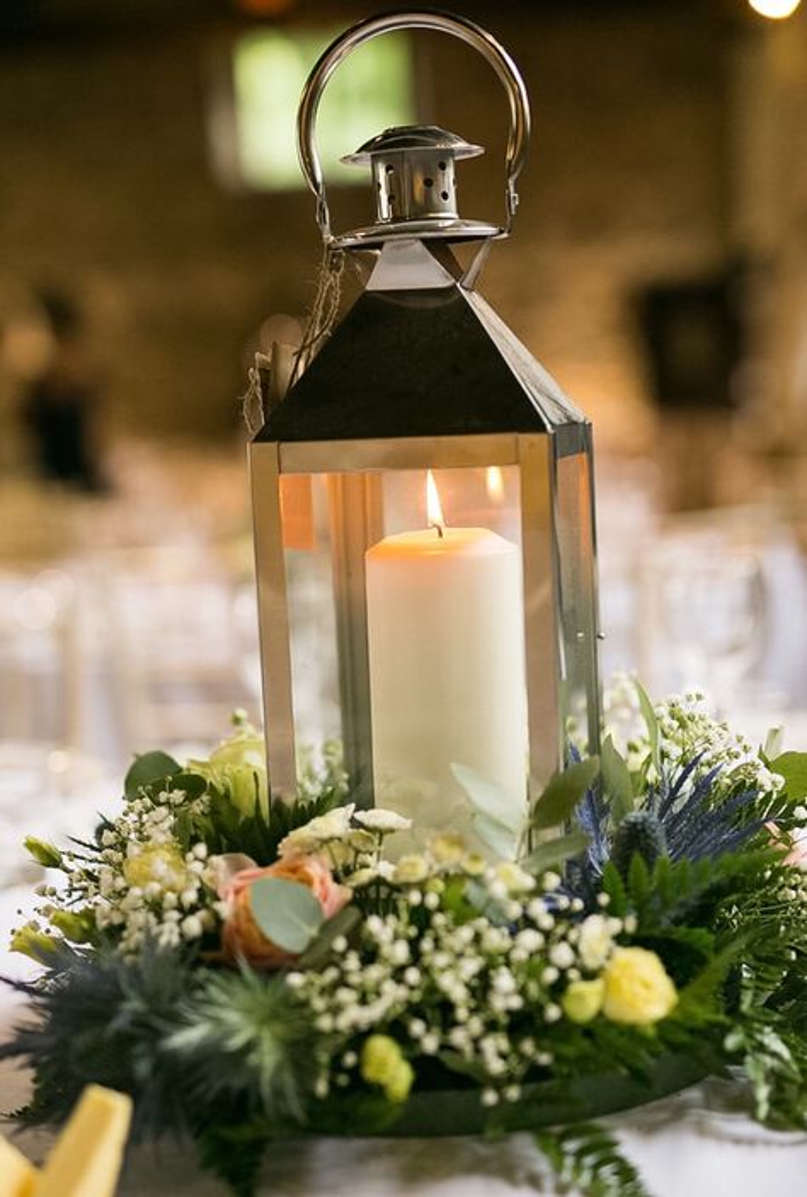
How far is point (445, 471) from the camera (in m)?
1.328
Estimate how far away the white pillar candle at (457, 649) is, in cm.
132.8
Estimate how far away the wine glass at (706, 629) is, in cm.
265.3
